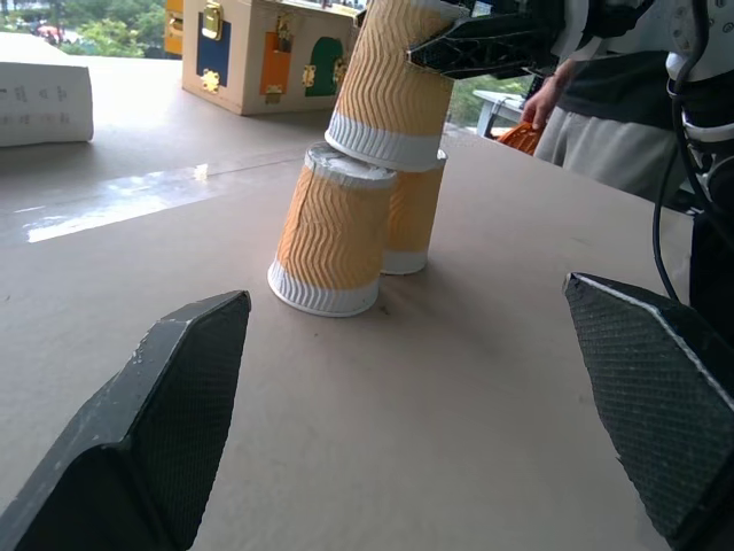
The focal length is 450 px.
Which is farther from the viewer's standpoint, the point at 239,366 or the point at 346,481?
the point at 346,481

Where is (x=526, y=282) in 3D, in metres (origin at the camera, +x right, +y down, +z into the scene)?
(0.128, 0.003, 0.366)

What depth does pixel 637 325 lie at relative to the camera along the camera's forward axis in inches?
2.94

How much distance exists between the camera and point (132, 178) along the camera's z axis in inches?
14.16

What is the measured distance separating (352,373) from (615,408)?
0.16 metres

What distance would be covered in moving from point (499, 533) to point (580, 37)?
26.7 centimetres

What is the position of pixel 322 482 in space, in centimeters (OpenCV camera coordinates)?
(-1.8, 8.1, 17.8)

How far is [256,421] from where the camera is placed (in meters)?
0.20

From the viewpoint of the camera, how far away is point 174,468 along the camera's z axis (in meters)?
0.07

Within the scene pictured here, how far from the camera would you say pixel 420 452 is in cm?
20.1

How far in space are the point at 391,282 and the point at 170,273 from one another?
0.471 ft

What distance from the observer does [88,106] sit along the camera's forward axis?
38.1cm

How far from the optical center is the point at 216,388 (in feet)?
0.26

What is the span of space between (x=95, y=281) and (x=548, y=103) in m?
0.94

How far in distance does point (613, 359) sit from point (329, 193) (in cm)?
18.6

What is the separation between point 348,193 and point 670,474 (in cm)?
20.3

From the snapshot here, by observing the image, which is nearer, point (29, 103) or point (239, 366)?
point (239, 366)

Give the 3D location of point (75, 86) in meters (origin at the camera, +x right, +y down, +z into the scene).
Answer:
(-0.241, -0.158, 0.364)

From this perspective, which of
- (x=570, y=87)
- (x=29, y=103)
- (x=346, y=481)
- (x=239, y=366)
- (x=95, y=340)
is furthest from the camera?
(x=570, y=87)

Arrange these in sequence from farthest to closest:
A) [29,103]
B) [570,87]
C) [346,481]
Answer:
[570,87] > [29,103] > [346,481]

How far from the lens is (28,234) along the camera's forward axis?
0.27 m

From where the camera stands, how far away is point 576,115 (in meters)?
0.92

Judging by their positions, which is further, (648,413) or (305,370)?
(305,370)
